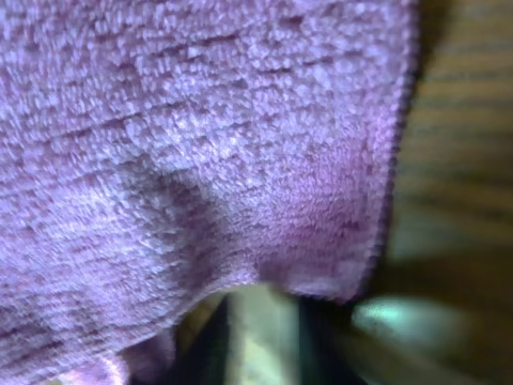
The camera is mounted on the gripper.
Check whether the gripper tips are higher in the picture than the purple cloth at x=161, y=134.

no

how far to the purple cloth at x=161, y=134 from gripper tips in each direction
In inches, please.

left by 0.9 inches, up by 2.0 inches, forward by 0.2 inches

